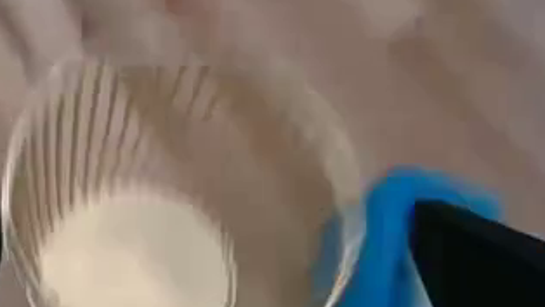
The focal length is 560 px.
What's the camera's distance to the point at (519, 248)? Roughly is fine. Roughly 9 cm.
How much distance separates the camera from the point at (139, 153)? Roughly is fine. Roughly 23 cm.
Depth of the point at (304, 99) from the viewer? Roughly is fine. Roughly 27 cm.
